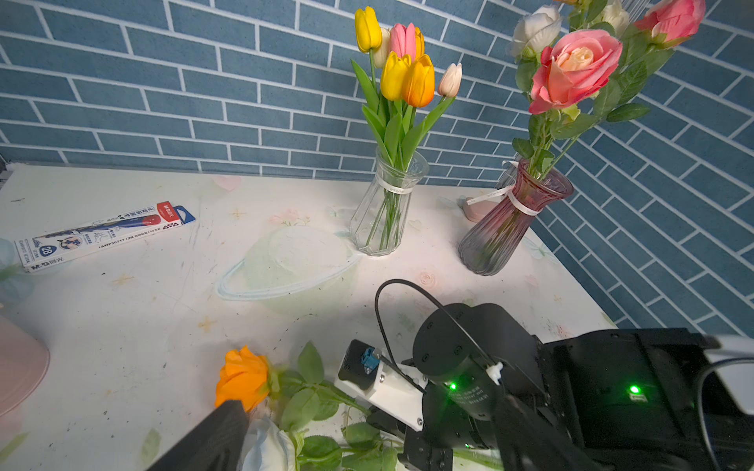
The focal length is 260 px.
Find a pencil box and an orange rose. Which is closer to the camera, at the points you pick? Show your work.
Pencil box: at (101, 234), depth ~ 39.0 cm
Orange rose: at (243, 379), depth ~ 28.1 cm
Comparison: 28.1 < 39.0
Closer: orange rose
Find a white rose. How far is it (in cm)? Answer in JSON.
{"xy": [264, 446], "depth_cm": 26.3}
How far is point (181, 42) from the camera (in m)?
0.412
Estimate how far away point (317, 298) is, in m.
0.431
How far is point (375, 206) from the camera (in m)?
0.461
